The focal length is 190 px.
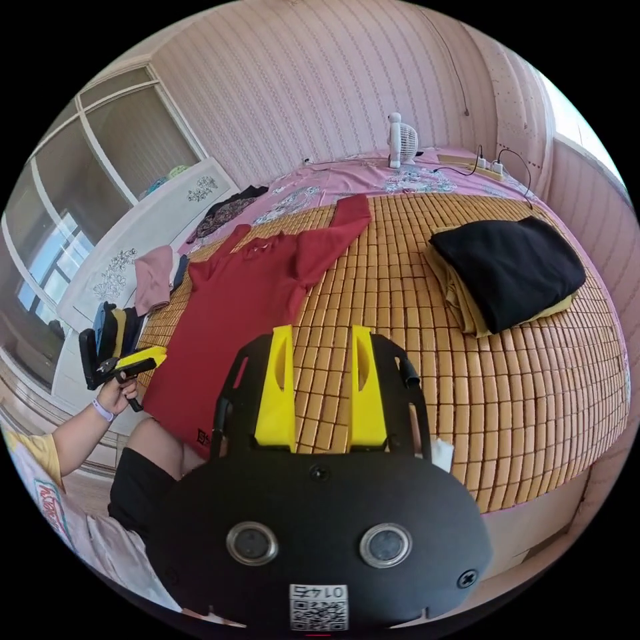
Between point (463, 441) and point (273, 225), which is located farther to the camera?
point (273, 225)

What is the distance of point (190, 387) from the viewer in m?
0.37

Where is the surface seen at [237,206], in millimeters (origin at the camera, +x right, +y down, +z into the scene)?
(-578, -833, 1067)

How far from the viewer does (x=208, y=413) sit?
0.32 meters

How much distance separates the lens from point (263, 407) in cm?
6.9

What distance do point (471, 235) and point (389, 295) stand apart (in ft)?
0.68

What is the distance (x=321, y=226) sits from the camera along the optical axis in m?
0.57

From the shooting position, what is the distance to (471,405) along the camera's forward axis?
0.20m

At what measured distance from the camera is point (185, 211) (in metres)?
1.18

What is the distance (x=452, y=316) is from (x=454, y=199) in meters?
0.52

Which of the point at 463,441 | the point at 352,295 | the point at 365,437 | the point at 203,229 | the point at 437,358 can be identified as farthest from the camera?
the point at 203,229

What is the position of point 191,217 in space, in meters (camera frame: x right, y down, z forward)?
(-1.126, -0.948, 1.235)

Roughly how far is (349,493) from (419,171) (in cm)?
113.9

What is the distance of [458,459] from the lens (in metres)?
0.17

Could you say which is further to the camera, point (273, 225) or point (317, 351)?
point (273, 225)

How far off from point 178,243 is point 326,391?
166.3cm

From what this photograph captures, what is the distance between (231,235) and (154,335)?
0.58 meters

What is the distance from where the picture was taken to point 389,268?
386 mm

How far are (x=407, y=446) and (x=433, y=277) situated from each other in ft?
1.21

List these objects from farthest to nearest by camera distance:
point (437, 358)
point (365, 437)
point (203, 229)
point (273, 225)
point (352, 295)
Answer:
1. point (203, 229)
2. point (273, 225)
3. point (352, 295)
4. point (437, 358)
5. point (365, 437)

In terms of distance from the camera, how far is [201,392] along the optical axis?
351 millimetres

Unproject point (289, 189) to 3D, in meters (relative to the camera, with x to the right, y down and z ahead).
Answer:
(-0.205, -0.892, 1.021)

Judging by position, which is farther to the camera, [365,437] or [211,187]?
[211,187]
